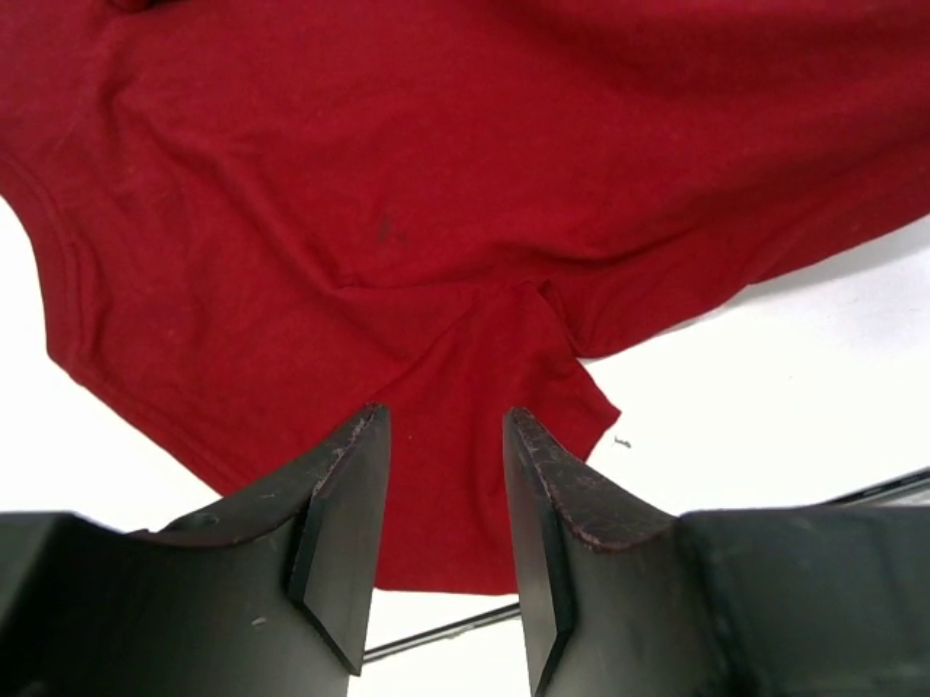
The remaining forward travel before the fingers are even with the red cloth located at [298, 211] is 225 mm.
Relative to my fingers, the red cloth is on my left.
